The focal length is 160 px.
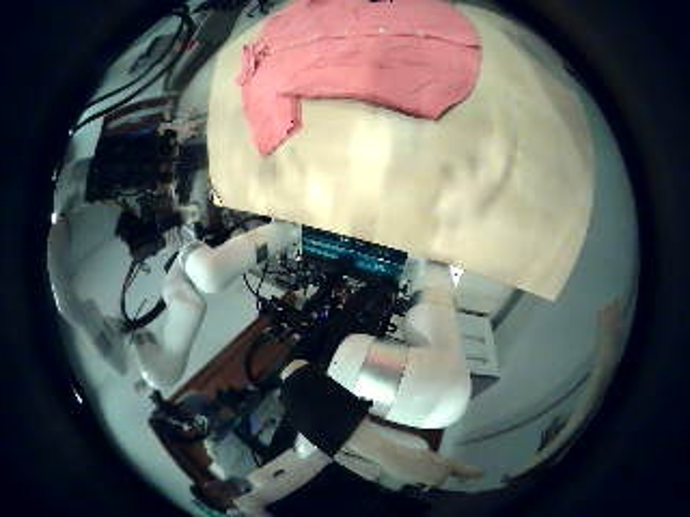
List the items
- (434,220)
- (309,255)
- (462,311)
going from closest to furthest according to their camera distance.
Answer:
(434,220), (309,255), (462,311)

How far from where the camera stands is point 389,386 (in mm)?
131

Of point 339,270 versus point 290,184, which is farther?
point 339,270

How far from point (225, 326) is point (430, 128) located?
1.967 m

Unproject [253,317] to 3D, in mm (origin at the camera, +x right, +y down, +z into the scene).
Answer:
(-898, 663, 1507)

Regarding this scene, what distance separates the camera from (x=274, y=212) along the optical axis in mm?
463

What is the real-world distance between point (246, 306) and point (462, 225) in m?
1.979

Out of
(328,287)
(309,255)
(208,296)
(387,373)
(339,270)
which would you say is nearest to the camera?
(387,373)

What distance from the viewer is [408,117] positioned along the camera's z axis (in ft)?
0.708

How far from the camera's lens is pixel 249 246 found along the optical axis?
1.239 ft

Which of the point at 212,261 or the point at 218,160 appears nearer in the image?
the point at 212,261

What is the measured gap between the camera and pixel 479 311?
891 mm

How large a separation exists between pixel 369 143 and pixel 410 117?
91 millimetres

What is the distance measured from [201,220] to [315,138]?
132.2 centimetres

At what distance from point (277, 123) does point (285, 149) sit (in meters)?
0.079

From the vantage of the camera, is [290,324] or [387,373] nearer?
[387,373]

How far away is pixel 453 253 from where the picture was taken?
0.284 metres

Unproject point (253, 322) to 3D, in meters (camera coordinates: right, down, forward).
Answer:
(-0.871, 0.687, 1.452)

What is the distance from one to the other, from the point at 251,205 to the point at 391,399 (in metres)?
0.607

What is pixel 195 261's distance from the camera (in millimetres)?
277

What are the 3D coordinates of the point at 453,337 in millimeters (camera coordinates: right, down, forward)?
(150, 109, 170)

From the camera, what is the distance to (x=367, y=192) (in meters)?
0.316

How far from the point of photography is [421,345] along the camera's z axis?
0.179 meters
